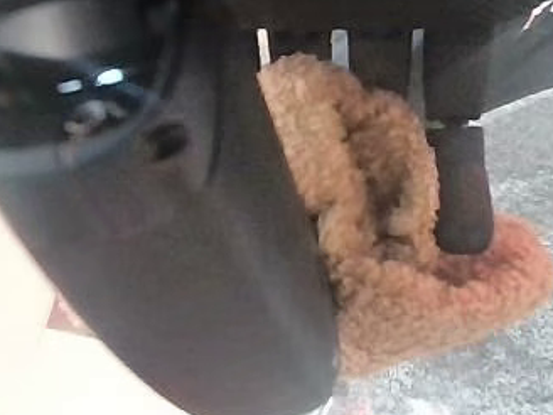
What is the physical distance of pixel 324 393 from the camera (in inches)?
3.14

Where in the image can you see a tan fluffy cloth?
[383, 223]

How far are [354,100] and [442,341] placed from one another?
46 millimetres

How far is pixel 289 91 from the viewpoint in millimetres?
90

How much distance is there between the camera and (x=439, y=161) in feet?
0.31

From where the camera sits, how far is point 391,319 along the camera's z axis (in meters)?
0.09

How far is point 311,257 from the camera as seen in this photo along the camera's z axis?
7.2 centimetres

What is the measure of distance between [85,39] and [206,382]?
0.148 ft

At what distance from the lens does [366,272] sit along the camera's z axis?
8.3cm

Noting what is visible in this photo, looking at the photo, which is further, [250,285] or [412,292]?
[412,292]

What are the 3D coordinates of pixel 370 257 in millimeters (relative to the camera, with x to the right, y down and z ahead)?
(16, 8, 85)

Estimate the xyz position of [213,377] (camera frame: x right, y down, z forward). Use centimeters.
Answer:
(-0.8, 2.2, 6.9)

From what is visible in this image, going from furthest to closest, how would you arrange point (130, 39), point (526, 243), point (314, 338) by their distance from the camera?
point (526, 243), point (314, 338), point (130, 39)

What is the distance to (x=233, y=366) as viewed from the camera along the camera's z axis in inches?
2.69

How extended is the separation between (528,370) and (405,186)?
0.398 ft

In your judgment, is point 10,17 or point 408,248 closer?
point 10,17

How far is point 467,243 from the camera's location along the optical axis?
0.10 metres

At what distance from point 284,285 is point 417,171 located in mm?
37
